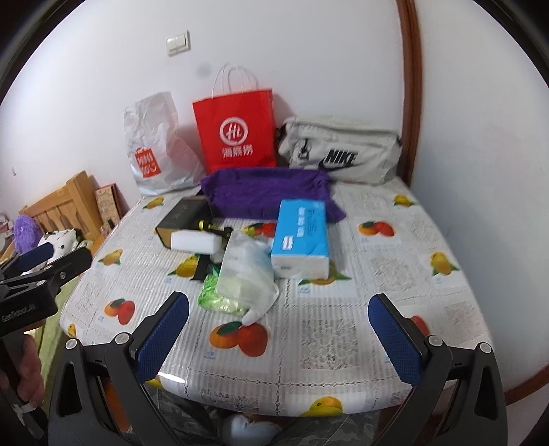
> Would the white bag seen at <154, 147> mostly fit inside a crop of the image's right half? Answer in JSON.
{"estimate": "no"}
> To move the white bag seen at <154, 147> farther from the frame's centre, would a left or right pan of the camera help? Answer in JSON.
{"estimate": "right"}
